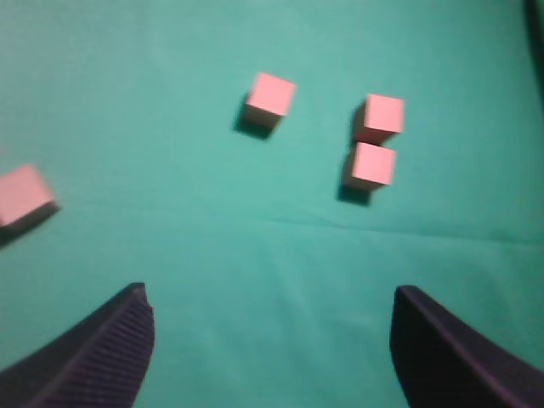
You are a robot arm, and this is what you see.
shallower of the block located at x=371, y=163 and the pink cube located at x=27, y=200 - The pink cube.
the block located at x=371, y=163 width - 37 mm.
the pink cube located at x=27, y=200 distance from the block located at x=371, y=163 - 244 mm.
